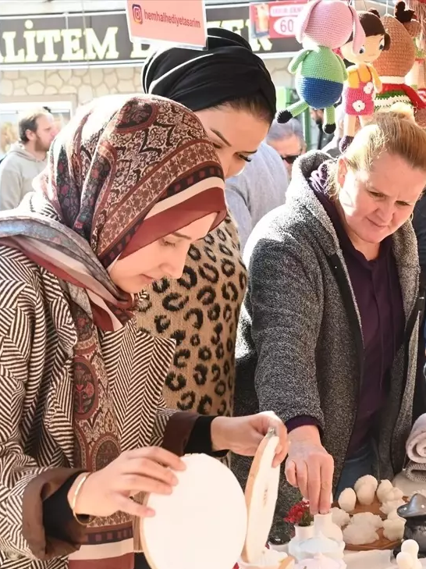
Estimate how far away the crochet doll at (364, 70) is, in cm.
230.7
